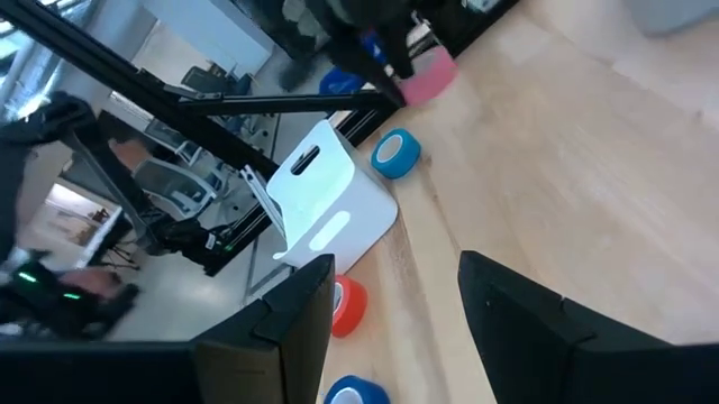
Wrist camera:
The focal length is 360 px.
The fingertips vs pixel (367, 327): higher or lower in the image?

The fingertips are higher in the image.

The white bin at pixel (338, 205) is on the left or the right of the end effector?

Looks like left.

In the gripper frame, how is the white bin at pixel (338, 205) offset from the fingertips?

The fingertips will meet the white bin at pixel (338, 205) after a gripper-frame move of 3 centimetres to the left, 8 centimetres down and 25 centimetres forward.

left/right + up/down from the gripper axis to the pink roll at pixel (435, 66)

It's 6 centimetres to the right and 6 centimetres up in the gripper's frame.

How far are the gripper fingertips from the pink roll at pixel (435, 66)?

I estimate 27 centimetres.

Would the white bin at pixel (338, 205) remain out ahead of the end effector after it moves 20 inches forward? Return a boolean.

false

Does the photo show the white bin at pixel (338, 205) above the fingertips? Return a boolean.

True.

